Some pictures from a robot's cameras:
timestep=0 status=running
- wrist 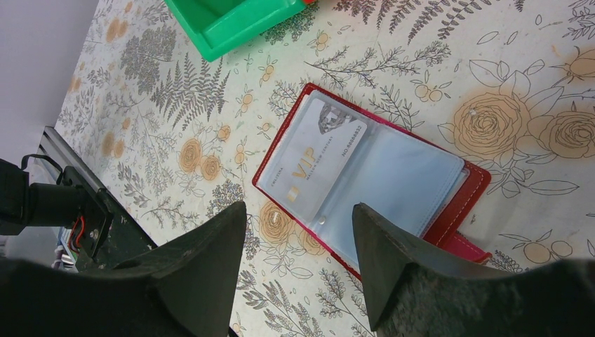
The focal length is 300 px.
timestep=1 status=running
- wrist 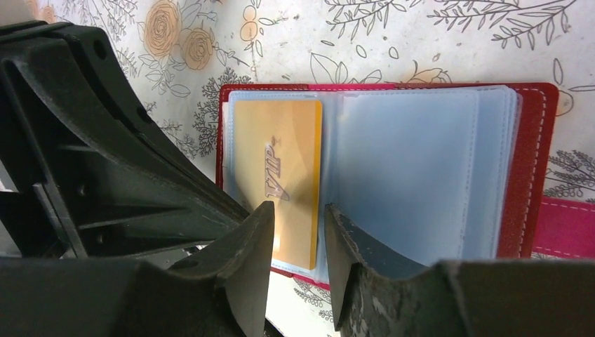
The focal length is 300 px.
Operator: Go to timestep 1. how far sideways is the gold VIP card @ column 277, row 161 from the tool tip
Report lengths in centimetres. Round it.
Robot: Left 1 centimeter
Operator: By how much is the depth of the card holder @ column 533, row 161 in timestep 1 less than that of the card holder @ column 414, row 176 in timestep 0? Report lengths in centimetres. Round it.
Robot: 8 centimeters
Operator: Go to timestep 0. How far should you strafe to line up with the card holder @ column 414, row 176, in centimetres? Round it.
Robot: Right 7 centimeters
